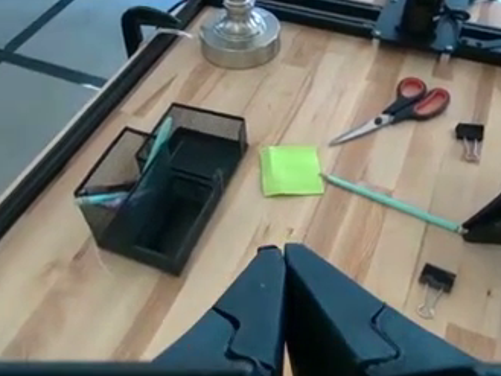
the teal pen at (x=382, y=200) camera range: 23 in
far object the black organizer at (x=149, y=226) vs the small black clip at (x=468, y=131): the small black clip
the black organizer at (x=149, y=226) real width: 5 in
